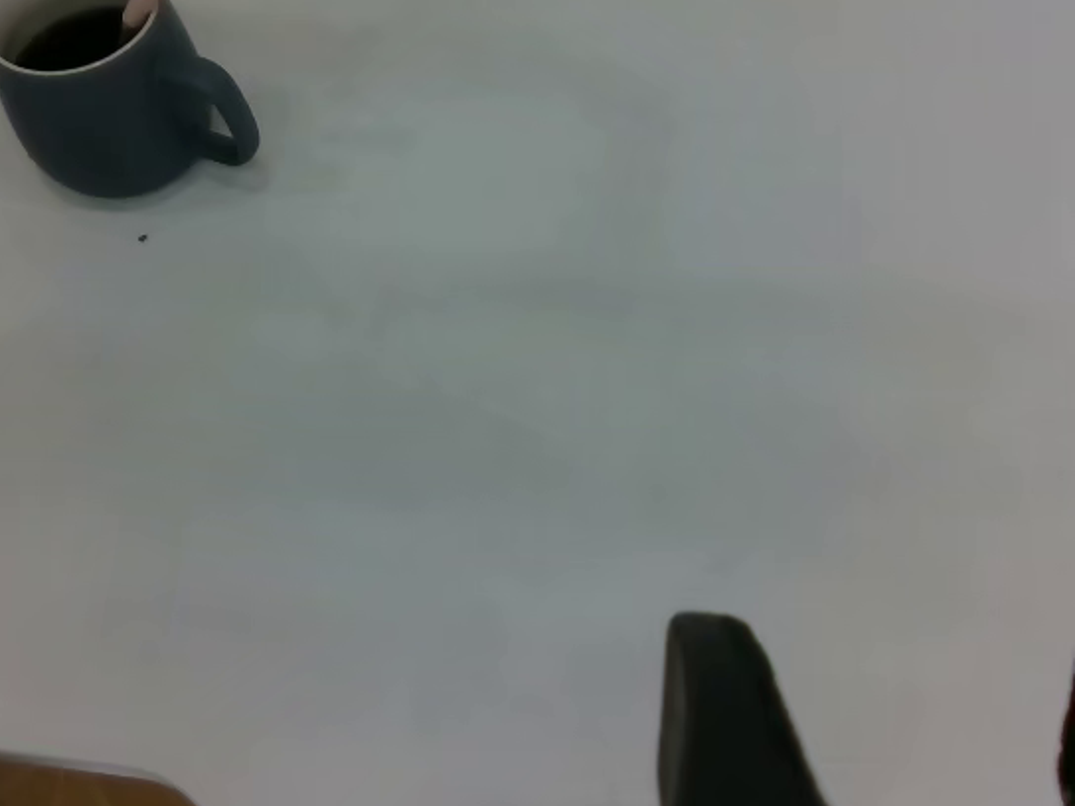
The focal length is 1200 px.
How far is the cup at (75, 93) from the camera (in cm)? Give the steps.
Physical size ≈ 8.0 cm
Edge pixels: (12, 125), (189, 37)
Apparent size = √((189 − 12)² + (125 − 37)²) = 198 px
Distance from the camera = focal length × physical size ÷ apparent size = 1200 × 8.0 ÷ 198 = 48.5 cm
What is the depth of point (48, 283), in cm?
50.8
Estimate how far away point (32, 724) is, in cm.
42.1
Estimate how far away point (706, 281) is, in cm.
49.8
